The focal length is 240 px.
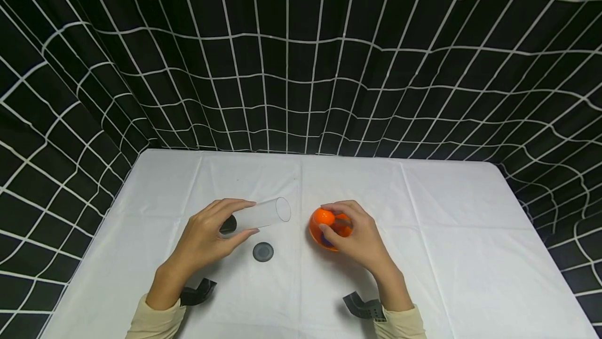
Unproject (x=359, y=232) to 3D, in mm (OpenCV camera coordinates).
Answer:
(120, 115, 410)

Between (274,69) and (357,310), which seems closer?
(357,310)

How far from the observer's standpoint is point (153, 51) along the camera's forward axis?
1.548 feet

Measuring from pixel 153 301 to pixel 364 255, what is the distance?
1.075 feet

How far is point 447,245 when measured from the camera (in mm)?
545

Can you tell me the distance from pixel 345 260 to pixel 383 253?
0.425 feet

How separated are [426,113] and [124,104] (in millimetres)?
724

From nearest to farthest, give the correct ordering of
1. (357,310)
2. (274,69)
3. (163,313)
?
(163,313), (357,310), (274,69)

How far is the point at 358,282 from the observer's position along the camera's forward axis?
49.2cm

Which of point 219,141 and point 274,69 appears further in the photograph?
point 219,141

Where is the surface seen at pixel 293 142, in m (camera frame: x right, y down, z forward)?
(0.016, -0.087, 0.670)

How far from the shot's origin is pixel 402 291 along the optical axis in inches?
14.84

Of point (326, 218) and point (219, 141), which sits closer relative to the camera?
point (326, 218)

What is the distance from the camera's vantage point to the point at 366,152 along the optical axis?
26.44 inches

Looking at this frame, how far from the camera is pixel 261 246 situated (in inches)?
21.01

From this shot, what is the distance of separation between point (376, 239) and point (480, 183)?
427 mm

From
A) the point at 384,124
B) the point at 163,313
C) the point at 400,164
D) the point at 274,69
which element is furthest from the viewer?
the point at 400,164

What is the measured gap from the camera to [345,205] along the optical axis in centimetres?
45.0

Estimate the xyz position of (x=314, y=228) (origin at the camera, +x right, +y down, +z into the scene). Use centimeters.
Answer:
(5.4, 12.7, 48.6)

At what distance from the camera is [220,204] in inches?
15.83

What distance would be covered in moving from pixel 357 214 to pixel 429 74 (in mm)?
332

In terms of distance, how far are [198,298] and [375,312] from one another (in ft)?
0.935

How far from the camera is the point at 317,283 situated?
49.5cm
